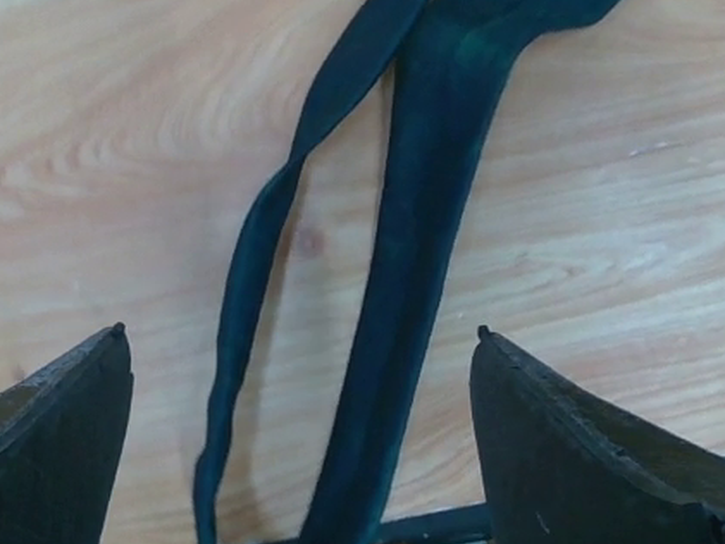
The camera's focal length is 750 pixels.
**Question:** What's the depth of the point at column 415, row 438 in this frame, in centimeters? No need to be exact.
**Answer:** Close to 29 cm.

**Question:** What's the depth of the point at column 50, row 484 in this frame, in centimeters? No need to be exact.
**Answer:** Close to 10 cm.

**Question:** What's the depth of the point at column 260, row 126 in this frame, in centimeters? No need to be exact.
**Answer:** Close to 28 cm.

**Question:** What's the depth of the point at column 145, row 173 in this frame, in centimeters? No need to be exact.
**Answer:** Close to 29 cm.

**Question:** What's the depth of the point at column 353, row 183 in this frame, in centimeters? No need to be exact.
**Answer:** Close to 28 cm.

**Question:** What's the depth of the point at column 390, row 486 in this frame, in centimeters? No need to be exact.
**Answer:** Close to 28 cm.

